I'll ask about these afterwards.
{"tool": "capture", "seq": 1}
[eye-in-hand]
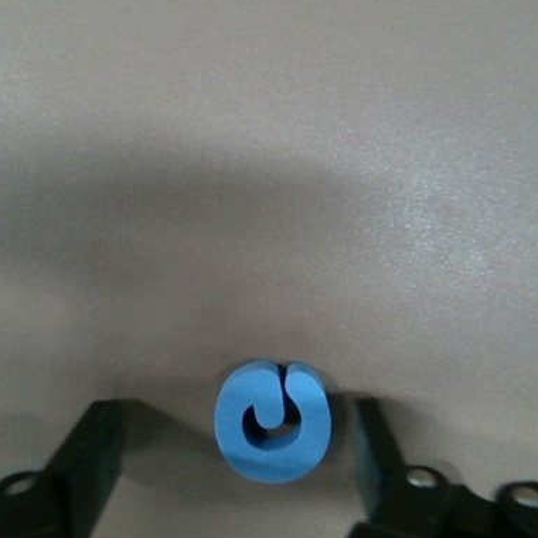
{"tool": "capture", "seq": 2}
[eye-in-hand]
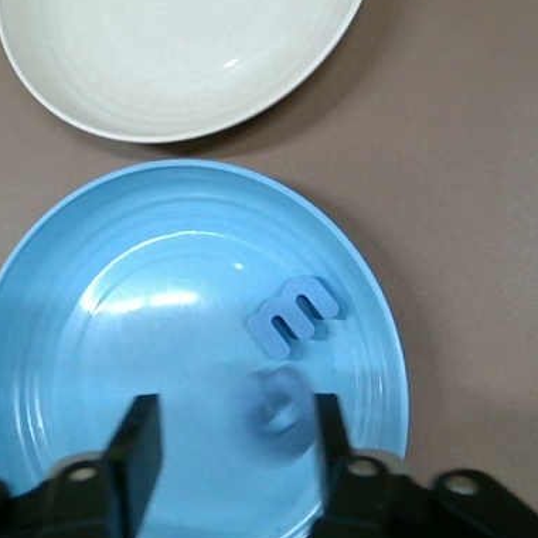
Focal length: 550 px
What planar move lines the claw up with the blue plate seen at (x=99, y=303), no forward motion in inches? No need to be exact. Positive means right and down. [-3, 0]
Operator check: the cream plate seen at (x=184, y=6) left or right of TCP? left
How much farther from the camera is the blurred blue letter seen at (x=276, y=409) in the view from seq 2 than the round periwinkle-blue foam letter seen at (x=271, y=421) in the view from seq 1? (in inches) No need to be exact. 3
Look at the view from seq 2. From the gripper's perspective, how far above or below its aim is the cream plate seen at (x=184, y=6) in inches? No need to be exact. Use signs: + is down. -6
